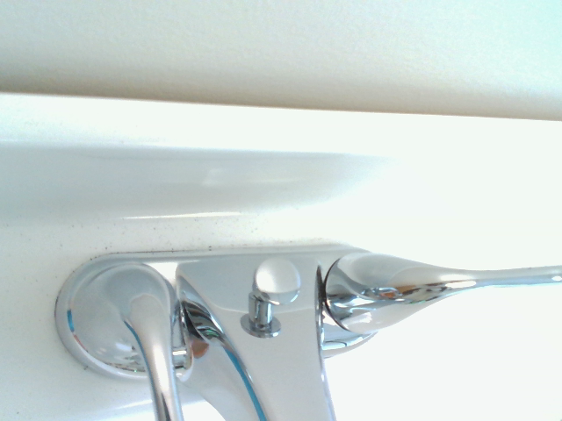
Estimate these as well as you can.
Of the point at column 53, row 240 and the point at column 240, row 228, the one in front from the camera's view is the point at column 53, row 240.
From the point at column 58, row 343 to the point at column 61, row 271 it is 2.9 cm.
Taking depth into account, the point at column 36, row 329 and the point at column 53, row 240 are 3.5 cm apart.
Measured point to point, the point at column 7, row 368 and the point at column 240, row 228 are 11.1 cm apart.
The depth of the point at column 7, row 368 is 20.5 cm.
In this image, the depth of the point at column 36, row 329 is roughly 21.2 cm.
